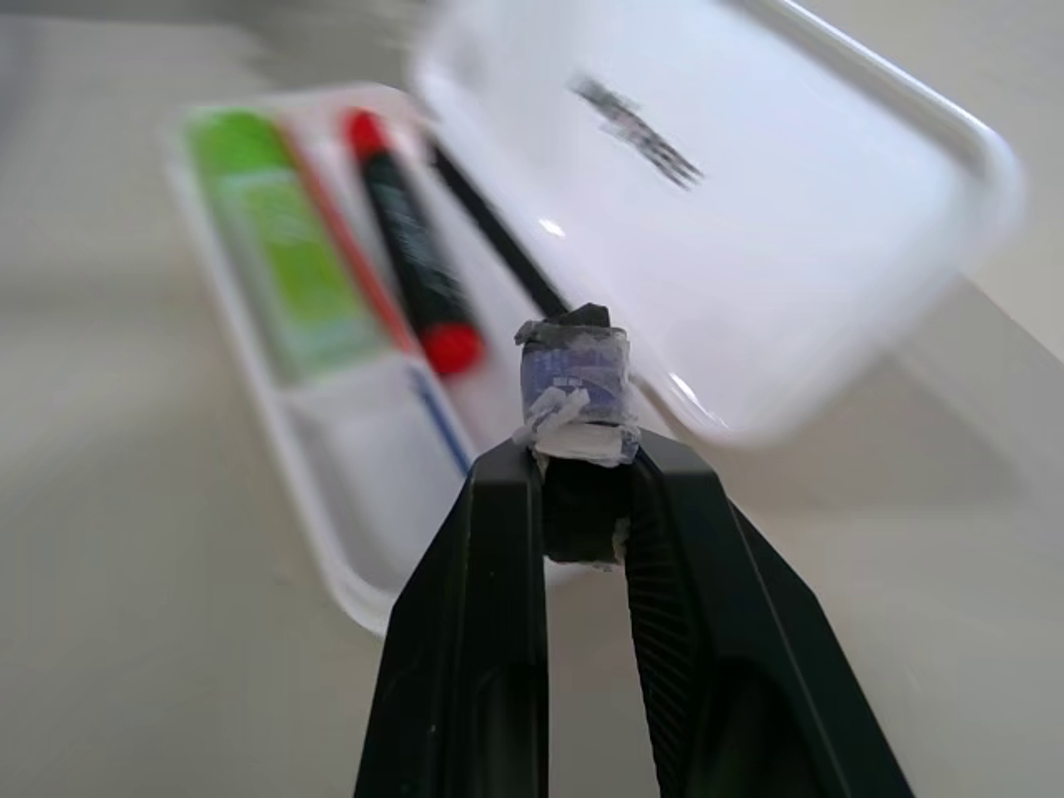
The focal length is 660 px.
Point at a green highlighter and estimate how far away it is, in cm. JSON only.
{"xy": [320, 325], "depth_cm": 18.0}
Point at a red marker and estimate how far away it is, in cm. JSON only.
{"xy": [438, 311], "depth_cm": 18.3}
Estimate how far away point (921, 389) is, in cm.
22.1
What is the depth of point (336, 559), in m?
0.156
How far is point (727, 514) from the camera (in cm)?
7.1
